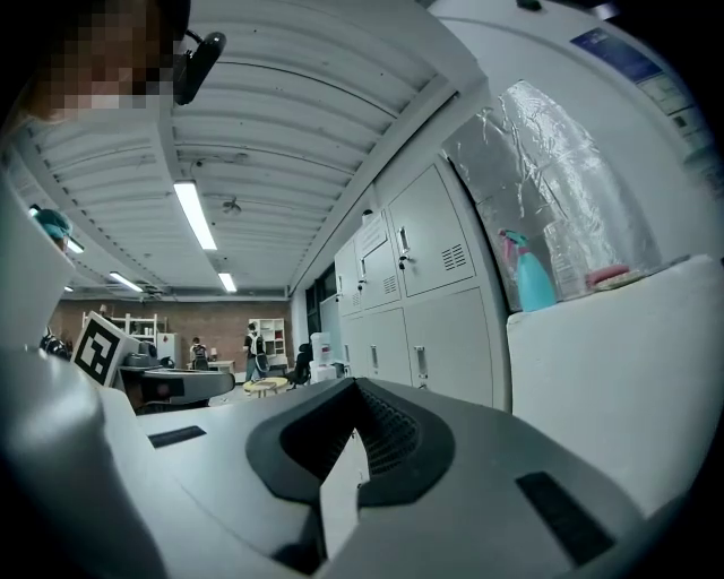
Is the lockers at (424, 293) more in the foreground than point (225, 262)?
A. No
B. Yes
B.
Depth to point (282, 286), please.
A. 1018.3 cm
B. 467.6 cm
B.
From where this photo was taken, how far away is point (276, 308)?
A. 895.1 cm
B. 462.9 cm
B.
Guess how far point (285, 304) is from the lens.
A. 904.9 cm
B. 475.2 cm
B.
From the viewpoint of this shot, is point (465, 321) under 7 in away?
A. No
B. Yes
A.
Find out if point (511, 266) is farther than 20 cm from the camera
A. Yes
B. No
A.
